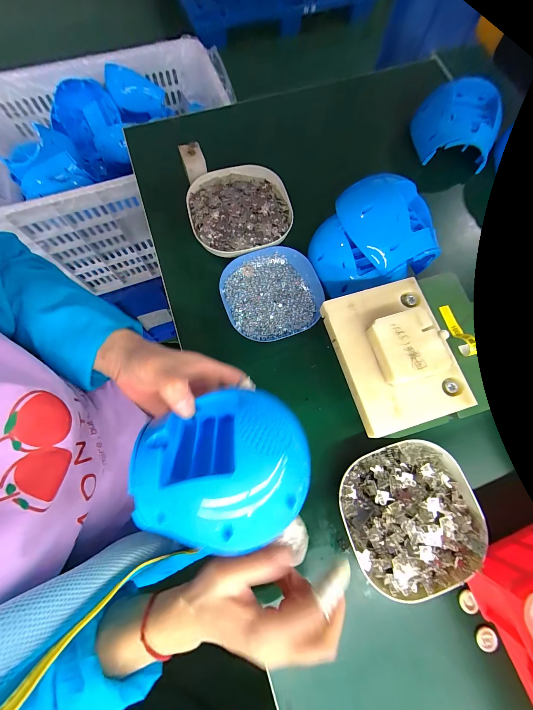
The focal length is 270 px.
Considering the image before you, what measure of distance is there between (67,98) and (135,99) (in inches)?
5.75

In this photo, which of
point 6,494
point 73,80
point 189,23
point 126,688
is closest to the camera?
point 6,494

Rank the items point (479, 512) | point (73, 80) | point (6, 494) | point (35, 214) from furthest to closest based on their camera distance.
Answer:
point (73, 80) → point (35, 214) → point (479, 512) → point (6, 494)

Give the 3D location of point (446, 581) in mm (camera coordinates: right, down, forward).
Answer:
(180, 226, 272)

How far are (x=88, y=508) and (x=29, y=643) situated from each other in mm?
104

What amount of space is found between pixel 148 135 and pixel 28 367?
48.1 centimetres

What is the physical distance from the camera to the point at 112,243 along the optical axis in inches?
24.41

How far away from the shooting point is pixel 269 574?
22.0 cm

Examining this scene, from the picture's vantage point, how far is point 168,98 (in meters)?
0.67

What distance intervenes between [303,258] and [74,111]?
0.66 m

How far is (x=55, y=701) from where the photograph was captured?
218mm

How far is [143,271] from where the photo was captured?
75.5 cm

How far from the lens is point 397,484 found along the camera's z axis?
285 millimetres

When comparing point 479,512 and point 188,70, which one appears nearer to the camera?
point 479,512

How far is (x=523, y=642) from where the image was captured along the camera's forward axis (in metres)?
0.24

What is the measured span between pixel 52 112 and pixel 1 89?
0.282 ft

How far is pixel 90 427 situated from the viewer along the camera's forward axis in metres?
0.31

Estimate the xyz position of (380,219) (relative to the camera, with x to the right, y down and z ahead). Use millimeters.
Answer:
(133, -158, 319)

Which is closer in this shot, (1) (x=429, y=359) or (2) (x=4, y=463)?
(2) (x=4, y=463)

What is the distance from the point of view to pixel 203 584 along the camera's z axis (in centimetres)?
23.8

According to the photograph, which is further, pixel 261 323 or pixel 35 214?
pixel 35 214

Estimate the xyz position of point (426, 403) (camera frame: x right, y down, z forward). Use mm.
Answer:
(156, 48, 267)

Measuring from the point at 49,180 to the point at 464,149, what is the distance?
71.4 centimetres
